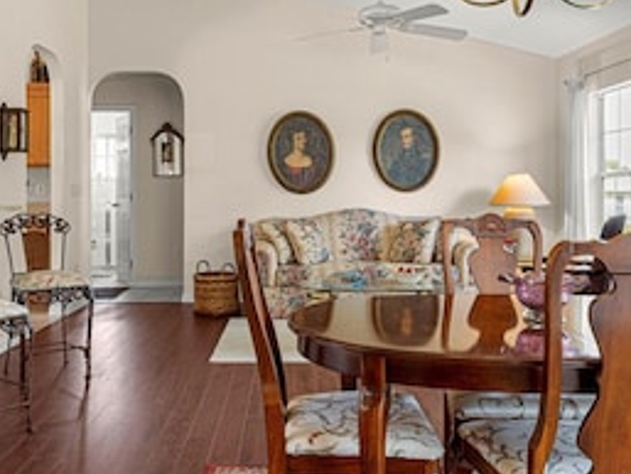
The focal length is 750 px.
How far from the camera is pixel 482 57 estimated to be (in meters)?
7.61

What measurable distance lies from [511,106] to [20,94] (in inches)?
188

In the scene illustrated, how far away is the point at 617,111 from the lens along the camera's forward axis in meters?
6.50

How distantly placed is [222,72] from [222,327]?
265 cm

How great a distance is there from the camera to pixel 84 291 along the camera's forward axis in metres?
4.53

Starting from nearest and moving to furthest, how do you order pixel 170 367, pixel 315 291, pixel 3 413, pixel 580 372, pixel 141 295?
pixel 580 372 < pixel 3 413 < pixel 170 367 < pixel 315 291 < pixel 141 295

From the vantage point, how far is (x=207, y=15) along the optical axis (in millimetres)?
7425

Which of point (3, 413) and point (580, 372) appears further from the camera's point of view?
point (3, 413)

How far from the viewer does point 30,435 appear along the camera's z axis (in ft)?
12.0

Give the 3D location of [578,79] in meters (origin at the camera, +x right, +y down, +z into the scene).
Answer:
(2.42, -1.47, 6.94)

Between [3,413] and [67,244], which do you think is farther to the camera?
[67,244]

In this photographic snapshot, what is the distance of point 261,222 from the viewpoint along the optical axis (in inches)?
285

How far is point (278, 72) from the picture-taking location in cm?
750

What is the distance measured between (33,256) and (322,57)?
3.43 m

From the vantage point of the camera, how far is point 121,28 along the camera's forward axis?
7366 mm

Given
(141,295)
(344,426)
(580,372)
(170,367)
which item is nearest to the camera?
(580,372)

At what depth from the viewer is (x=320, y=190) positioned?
7.57 meters

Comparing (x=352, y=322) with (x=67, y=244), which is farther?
(x=67, y=244)

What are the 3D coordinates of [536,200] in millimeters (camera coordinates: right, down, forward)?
(2010, -358, 6927)

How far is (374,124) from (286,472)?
5.74 m

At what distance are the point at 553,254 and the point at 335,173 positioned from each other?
19.5 feet

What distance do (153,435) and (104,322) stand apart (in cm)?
318

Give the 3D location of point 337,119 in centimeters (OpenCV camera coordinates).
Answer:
(21, -122, 757)
